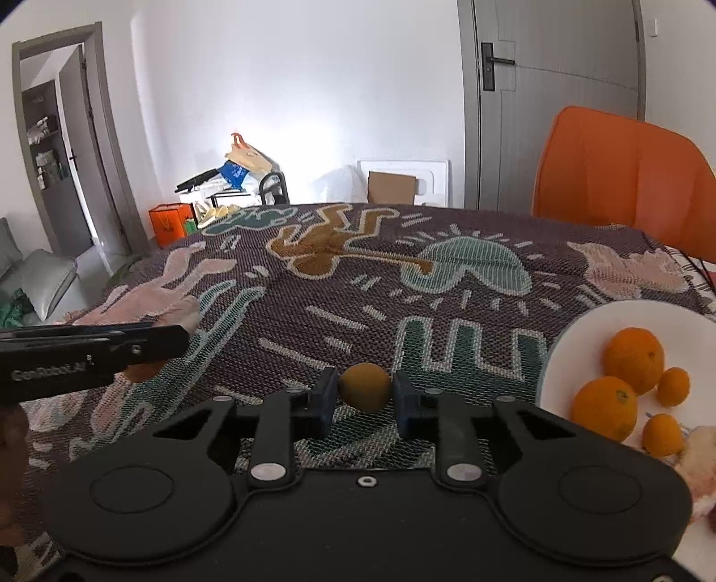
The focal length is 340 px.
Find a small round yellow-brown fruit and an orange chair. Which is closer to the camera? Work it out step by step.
Small round yellow-brown fruit: pixel (365, 386), depth ≈ 12.8 cm
Orange chair: pixel (627, 179), depth ≈ 49.0 cm
Depths: 12.8 < 49.0
Answer: small round yellow-brown fruit
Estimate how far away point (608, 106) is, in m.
1.032
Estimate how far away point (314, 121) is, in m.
1.581
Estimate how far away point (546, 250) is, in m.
0.296
